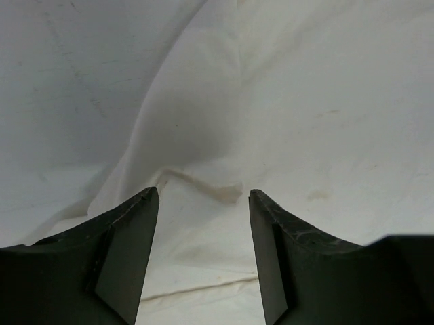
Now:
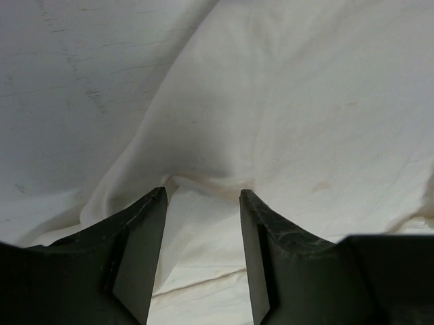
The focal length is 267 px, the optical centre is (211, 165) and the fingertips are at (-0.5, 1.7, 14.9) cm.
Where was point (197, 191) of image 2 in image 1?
[189, 191]
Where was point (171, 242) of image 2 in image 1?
[168, 240]
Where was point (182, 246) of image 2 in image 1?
[179, 245]
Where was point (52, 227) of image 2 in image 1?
[67, 216]
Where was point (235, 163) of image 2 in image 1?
[222, 165]
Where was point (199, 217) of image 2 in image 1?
[192, 216]
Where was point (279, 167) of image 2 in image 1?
[267, 172]
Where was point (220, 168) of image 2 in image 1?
[208, 170]
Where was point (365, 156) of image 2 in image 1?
[361, 166]
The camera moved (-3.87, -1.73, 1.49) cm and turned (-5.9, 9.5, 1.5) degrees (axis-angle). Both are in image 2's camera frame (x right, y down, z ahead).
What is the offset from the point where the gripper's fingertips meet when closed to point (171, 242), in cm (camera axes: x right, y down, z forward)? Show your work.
In image 1: (168, 240)
Lens distortion: small
Corrected for the turn = (168, 240) rotated by (5.9, -9.5, -1.5) degrees = (124, 215)
Shift in x = 124 - 171 = -47 px
Pixels from centre = 124 - 211 = -87 px
Depth = (focal length * move right - pixels from centre * move ahead) / shift = (267 * (-3.87) - (-87) * 1.49) / (-47) = (-1033.29 - (-129.63)) / (-47) = -903.66 / (-47) = 19.2 cm
Right of the camera = (x - centre x) * depth / focal length = (171 - 211) * 19.2 / 267 = -2.9 cm
Down from the camera = (y - centre y) * depth / focal length = (242 - 165) * 19.2 / 267 = 5.5 cm
From the fingertips = (right, down, depth) - fingertips = (-2.9, 5.5, 19.2) - (-0.5, 1.7, 14.9) = (-2.4, 3.8, 4.3) cm
Between the fingers? no
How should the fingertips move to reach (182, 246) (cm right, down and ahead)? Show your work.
In image 1: (179, 245)
Lens distortion: small
Corrected for the turn = (179, 245) rotated by (5.9, -9.5, -1.5) degrees = (136, 219)
Shift in x = 136 - 182 = -46 px
Pixels from centre = 136 - 211 = -75 px
Depth = (focal length * move right - pixels from centre * move ahead) / shift = (267 * (-3.87) - (-75) * 1.49) / (-46) = (-1033.29 - (-111.75)) / (-46) = -921.54 / (-46) = 20.0 cm
Right of the camera = (x - centre x) * depth / focal length = (182 - 211) * 20.0 / 267 = -2.2 cm
Down from the camera = (y - centre y) * depth / focal length = (246 - 165) * 20.0 / 267 = 6.1 cm
From the fingertips = (right, down, depth) - fingertips = (-2.2, 6.1, 20.0) - (-0.5, 1.7, 14.9) = (-1.7, 4.4, 5.1) cm
Between the fingers? no
